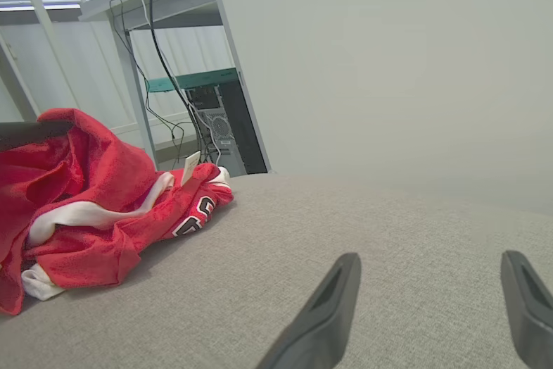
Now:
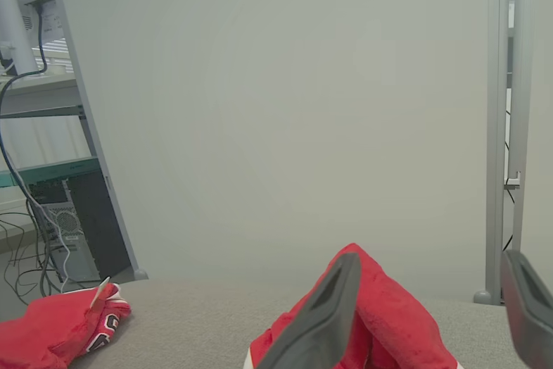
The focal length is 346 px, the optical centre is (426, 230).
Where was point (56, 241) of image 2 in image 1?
[213, 145]
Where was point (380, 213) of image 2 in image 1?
[526, 108]
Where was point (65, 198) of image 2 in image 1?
[218, 104]
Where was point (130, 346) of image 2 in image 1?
[221, 236]
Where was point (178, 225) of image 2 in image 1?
[303, 126]
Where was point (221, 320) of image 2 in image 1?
[322, 218]
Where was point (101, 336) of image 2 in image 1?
[191, 219]
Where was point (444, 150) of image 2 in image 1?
out of view
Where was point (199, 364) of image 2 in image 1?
[284, 267]
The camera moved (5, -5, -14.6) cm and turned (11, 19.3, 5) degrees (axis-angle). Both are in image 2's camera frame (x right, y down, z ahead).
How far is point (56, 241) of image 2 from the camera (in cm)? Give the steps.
Same point in image 1: (213, 145)
Lens distortion: too large to triangulate
Depth ~ 115.5 cm
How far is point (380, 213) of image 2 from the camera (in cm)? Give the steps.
Same point in image 1: (526, 108)
Lens distortion: small
With the camera's turn undone = (526, 108) rotated by (-11, -19.3, -5) degrees = (398, 179)
Parallax in y = 179 - 213 = -34 px
Pixels from centre = 179 - 230 = -51 px
Depth = (focal length * move down - pixels from centre * move ahead) / parallax = (346 * (-5) - (-51) * (-14.6)) / (-34) = (-1730 - 744.6) / (-34) = -2474.6 / (-34) = 72.8 cm
